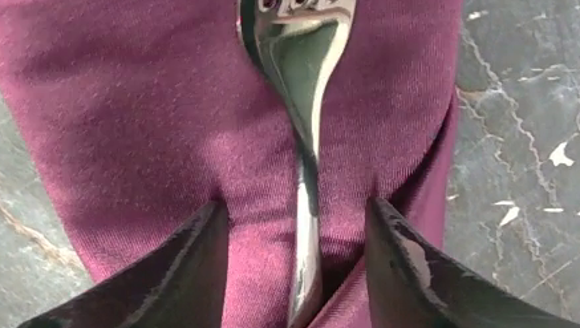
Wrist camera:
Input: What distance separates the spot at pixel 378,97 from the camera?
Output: It's 0.135 m away.
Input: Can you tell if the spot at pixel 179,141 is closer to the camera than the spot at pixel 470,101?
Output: Yes
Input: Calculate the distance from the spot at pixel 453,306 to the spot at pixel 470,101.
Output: They're about 0.089 m apart.
